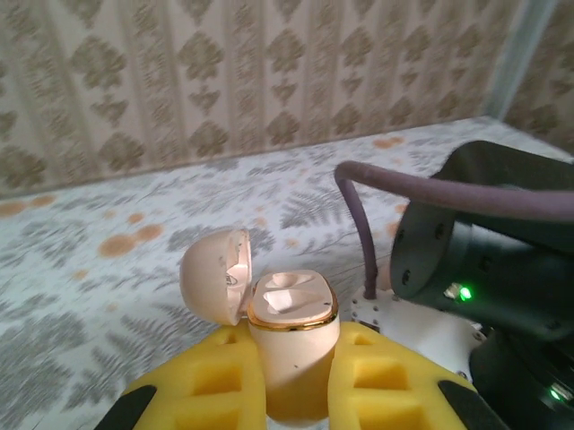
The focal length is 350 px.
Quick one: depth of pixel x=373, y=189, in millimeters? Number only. 552
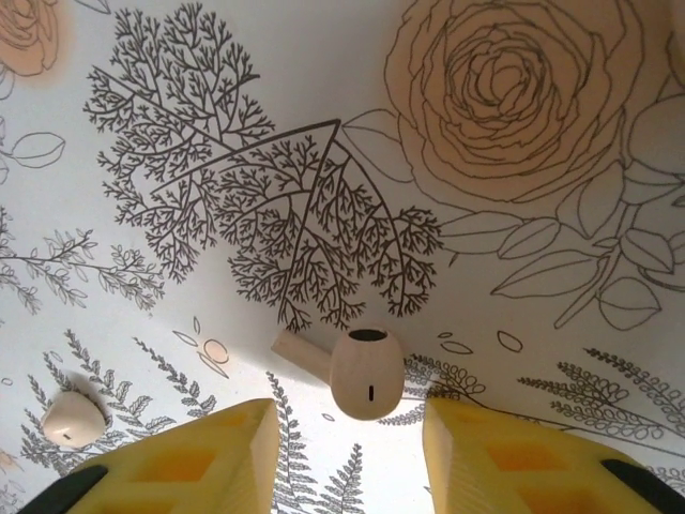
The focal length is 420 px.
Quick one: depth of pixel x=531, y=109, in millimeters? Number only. 64
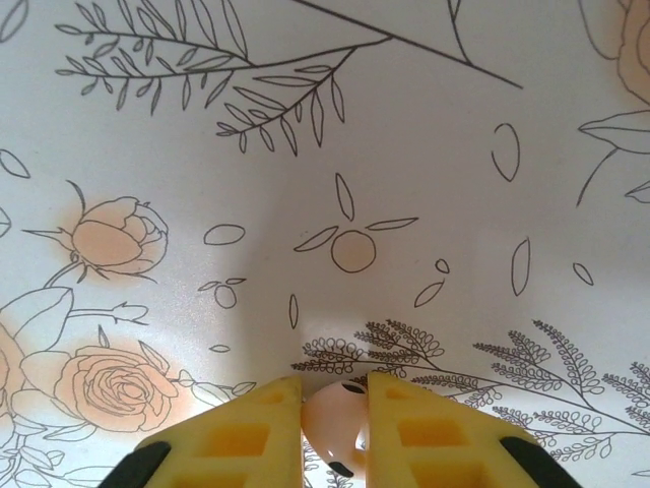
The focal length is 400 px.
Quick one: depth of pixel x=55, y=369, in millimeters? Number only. 90
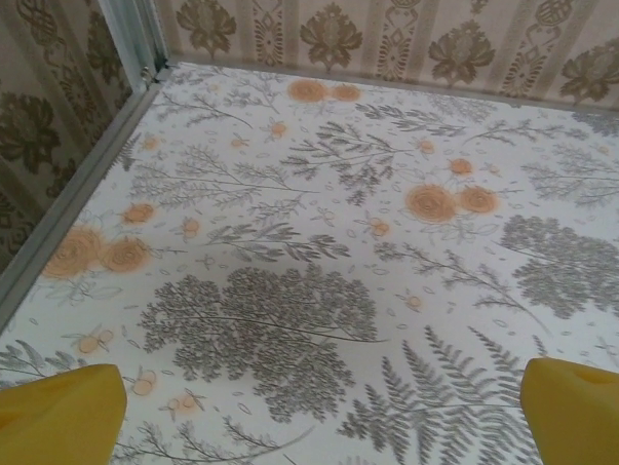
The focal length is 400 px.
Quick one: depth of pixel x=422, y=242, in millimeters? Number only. 308
